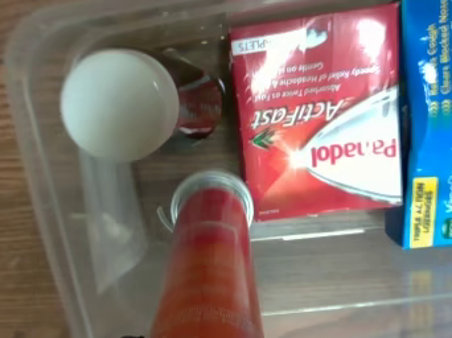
Query: 4 centimetres of clearance, enough for the red box? Write 1 for yes and 0 for no.
Result: 0
